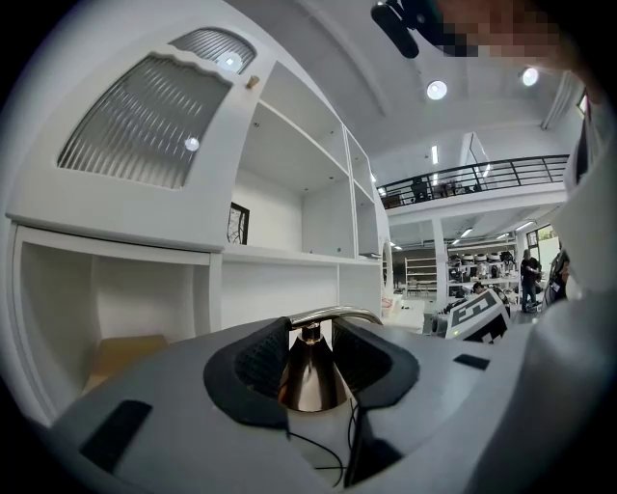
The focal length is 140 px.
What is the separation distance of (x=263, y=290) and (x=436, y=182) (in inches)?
205.23

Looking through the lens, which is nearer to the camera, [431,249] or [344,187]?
[344,187]

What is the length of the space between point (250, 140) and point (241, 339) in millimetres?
442

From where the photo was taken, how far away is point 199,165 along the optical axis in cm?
14.0

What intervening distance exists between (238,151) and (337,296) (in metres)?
0.797

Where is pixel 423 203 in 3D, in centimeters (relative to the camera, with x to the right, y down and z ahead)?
(295.8, -111.8, 310.2)

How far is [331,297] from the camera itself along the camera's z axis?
0.756m

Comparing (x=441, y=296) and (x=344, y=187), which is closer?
(x=344, y=187)

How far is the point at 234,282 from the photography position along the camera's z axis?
1.310ft

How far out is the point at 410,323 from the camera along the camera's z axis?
0.972 meters

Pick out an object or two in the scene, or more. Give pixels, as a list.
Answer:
- gold cone cap (310,373)

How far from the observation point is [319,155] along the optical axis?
39.6 cm

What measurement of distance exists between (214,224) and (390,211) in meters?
4.331

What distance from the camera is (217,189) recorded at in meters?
0.158

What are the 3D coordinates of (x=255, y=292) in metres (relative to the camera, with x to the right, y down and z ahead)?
(-0.173, 0.152, 0.447)

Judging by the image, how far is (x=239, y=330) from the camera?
0.231 feet

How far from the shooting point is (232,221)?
38.4 cm

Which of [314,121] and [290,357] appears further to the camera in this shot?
[314,121]
